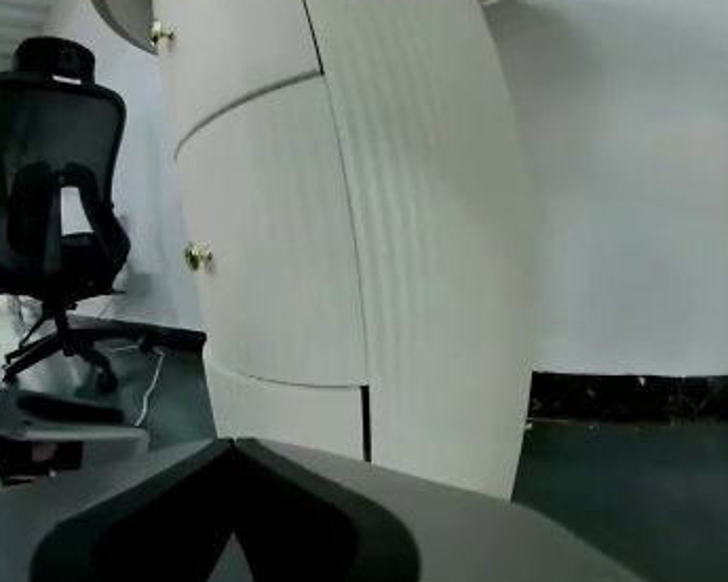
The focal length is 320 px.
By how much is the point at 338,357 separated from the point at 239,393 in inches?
4.31

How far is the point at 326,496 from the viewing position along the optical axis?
7.4 cm

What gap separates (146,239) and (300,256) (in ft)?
3.781

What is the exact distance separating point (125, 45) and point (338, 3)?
146.3 centimetres

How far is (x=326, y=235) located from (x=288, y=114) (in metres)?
0.090

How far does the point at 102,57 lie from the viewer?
3.183 feet

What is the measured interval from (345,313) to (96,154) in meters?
1.105

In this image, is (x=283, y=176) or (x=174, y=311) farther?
(x=174, y=311)

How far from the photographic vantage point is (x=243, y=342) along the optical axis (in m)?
0.254

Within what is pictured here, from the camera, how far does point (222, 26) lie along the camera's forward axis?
18.9 centimetres

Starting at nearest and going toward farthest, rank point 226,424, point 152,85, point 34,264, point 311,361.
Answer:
point 311,361
point 226,424
point 34,264
point 152,85

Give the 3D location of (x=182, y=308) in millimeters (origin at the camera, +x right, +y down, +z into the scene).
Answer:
(-635, 71, 1003)

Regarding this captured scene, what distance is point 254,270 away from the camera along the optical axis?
0.235m

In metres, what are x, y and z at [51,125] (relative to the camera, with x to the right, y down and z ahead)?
(-0.888, -0.517, 0.568)

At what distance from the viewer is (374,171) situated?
208 millimetres

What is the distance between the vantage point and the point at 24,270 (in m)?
0.530

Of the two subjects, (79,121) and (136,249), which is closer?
(79,121)

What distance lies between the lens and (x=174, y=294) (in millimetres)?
1010

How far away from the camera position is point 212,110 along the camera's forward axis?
0.211 m

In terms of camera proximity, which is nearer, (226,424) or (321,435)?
(321,435)

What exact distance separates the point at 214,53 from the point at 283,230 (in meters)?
0.160

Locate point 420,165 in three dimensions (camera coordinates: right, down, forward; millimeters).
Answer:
(41, -82, 212)

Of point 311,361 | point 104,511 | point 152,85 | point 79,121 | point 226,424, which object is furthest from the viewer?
point 152,85
